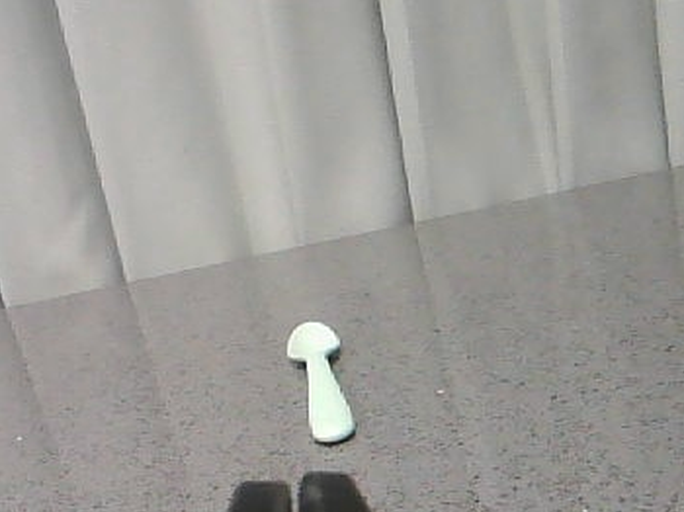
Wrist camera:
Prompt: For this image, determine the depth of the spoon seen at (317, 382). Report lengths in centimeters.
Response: Around 53.7cm.

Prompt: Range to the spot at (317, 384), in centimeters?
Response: Around 53.4cm.

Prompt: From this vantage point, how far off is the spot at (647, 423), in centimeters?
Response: Around 43.6cm.

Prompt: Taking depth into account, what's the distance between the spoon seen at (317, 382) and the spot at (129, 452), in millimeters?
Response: Around 110mm.

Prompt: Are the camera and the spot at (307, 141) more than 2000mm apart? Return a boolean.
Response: False

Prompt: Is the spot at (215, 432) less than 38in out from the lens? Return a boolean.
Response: True

